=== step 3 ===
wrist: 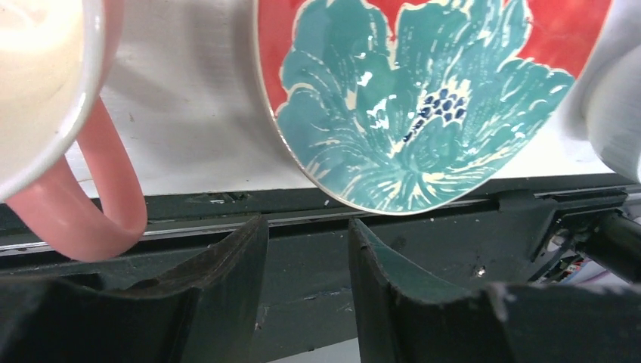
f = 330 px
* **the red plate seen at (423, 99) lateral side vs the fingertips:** right
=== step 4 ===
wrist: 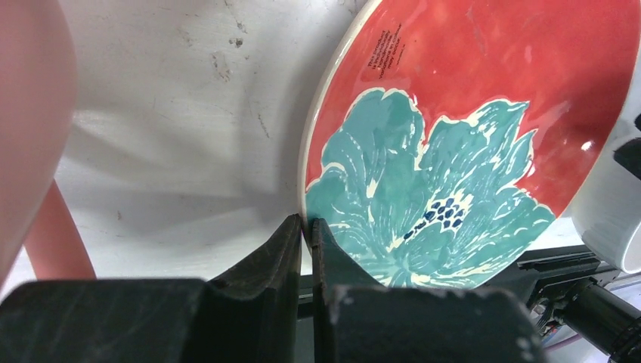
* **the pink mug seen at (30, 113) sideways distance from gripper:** 0.08 m to the left
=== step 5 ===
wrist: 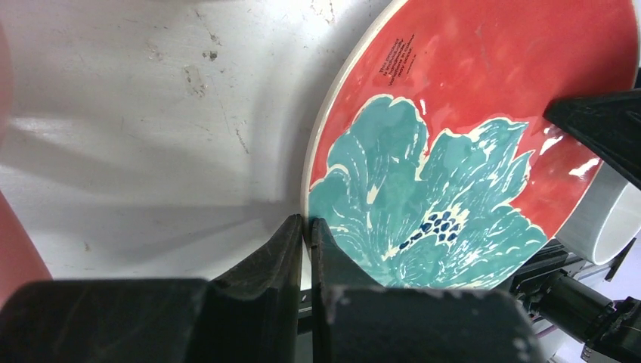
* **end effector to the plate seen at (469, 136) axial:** 0.06 m
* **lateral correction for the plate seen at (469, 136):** right
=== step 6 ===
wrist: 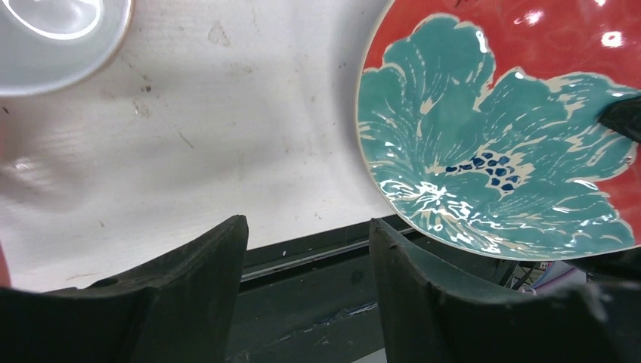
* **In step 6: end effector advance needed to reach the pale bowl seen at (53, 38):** 0.07 m
